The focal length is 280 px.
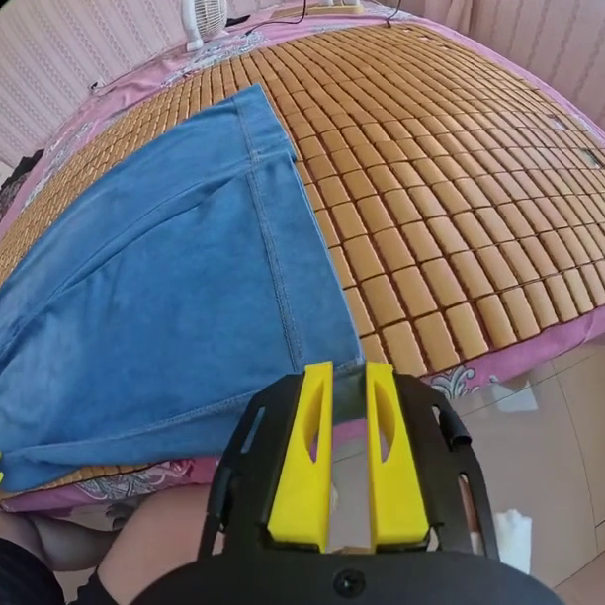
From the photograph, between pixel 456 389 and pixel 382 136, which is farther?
pixel 382 136

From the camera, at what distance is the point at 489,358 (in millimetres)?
182

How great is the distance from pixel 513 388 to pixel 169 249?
82.4cm

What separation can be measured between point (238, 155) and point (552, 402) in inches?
36.08

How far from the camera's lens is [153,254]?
28.4 centimetres

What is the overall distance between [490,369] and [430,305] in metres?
0.08

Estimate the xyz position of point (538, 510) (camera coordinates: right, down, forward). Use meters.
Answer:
(0.632, 0.537, 0.418)

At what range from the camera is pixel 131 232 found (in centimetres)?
32.3

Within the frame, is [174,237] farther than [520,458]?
No

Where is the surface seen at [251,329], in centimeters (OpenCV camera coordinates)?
(-3.8, 1.9, 20.8)

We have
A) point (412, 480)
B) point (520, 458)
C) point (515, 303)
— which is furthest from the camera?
point (520, 458)

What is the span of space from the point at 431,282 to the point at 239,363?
0.16 m

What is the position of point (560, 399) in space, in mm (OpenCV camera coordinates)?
(732, 241, 531)

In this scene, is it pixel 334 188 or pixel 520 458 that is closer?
pixel 334 188

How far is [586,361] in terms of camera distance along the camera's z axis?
0.55 m

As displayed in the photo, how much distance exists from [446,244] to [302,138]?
0.712ft

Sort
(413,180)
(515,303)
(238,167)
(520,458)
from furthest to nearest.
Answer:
(520,458) → (238,167) → (413,180) → (515,303)

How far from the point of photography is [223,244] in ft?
0.83

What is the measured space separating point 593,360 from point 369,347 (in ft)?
3.05

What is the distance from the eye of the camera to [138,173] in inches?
15.50

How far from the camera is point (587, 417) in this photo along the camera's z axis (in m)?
0.48

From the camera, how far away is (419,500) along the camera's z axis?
0.167ft

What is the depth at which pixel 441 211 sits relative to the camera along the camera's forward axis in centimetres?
22.7
